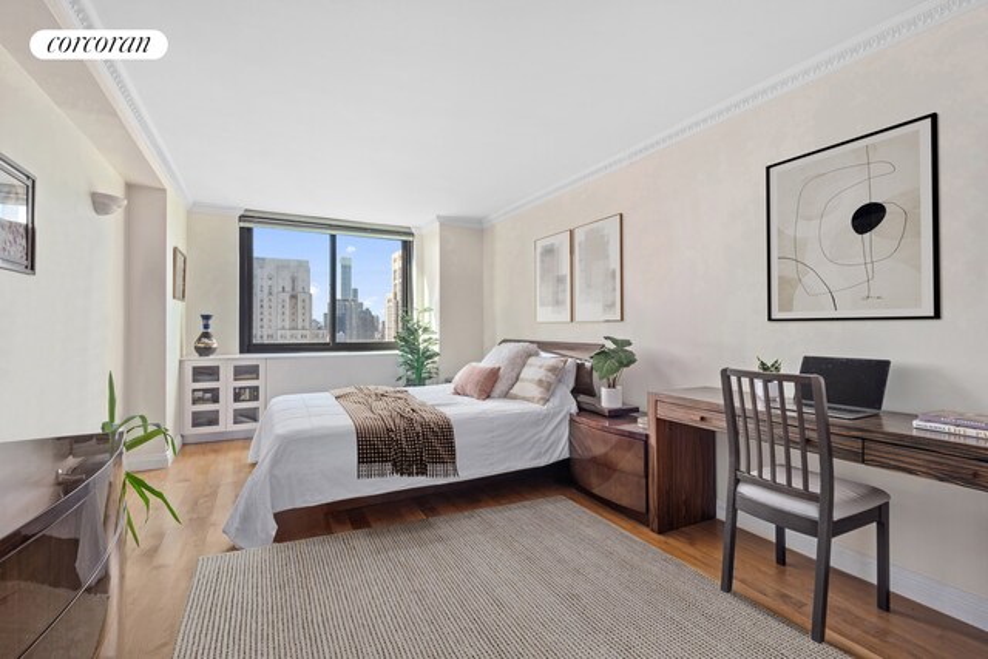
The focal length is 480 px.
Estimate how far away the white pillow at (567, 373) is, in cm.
362.7
